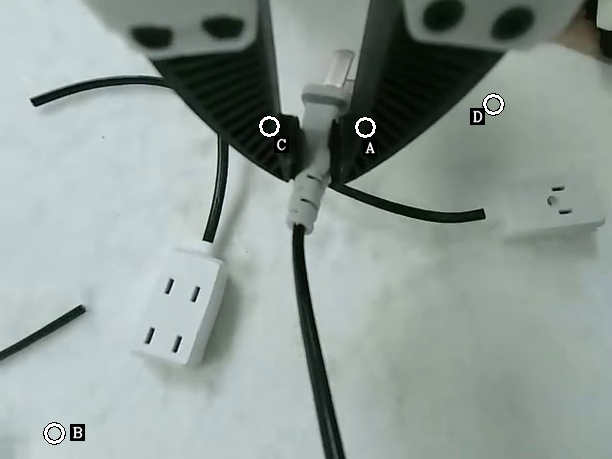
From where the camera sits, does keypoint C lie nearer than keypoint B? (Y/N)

Y

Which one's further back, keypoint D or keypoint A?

keypoint D

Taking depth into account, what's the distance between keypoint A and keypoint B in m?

0.186 metres

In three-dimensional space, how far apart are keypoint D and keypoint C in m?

0.188 metres

